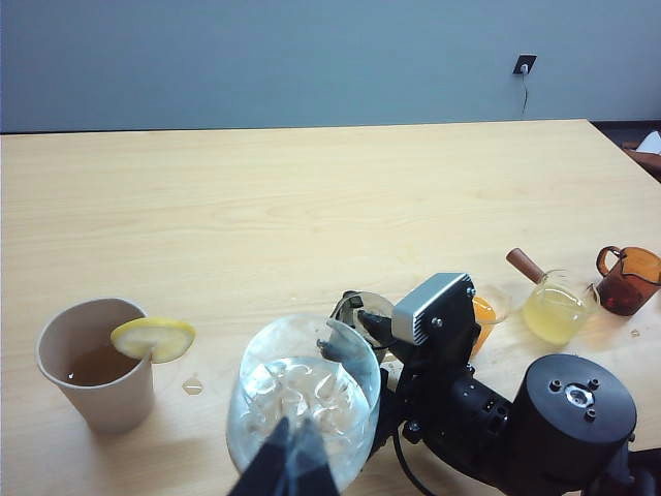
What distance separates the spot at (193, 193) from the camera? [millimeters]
594 millimeters
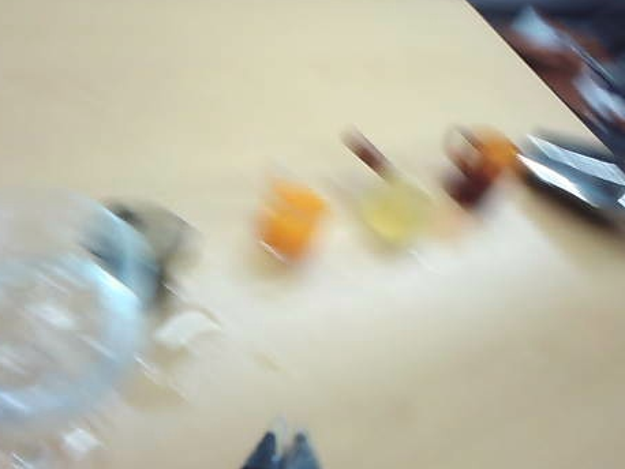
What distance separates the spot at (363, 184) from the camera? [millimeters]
593 millimeters
